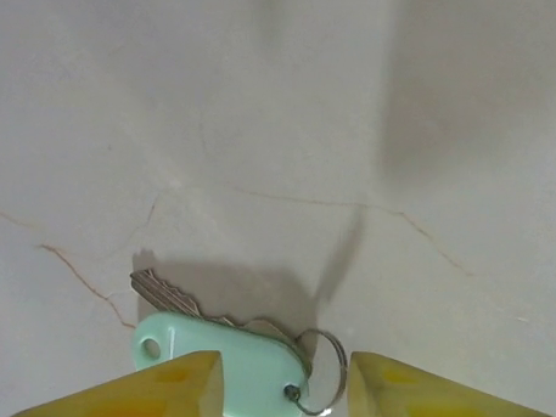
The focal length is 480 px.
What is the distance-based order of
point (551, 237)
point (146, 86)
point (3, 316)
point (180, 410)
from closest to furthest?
point (180, 410) → point (551, 237) → point (146, 86) → point (3, 316)

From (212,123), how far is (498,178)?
0.067m

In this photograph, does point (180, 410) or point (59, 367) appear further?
point (59, 367)

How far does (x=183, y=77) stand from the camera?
121 mm

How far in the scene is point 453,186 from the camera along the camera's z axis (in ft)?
0.332

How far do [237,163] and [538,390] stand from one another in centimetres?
8.2

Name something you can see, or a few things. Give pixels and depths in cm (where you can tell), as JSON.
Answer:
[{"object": "small ring", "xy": [325, 372]}, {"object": "pale mint tag", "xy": [258, 378], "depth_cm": 11.5}]

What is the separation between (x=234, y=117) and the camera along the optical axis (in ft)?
0.383

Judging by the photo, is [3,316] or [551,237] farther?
[3,316]

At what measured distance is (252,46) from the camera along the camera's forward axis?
0.114 m

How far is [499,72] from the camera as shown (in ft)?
0.319

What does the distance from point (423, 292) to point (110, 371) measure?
0.290 feet

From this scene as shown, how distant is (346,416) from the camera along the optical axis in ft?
0.367

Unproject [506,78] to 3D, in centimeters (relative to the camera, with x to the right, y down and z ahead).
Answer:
(4.7, -2.7, 9.7)

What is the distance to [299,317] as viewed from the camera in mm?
114

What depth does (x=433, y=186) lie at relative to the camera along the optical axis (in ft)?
0.337

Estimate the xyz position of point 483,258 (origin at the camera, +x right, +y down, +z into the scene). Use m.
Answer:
(0.043, 0.010, 0.100)

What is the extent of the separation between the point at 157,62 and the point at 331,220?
0.199 feet
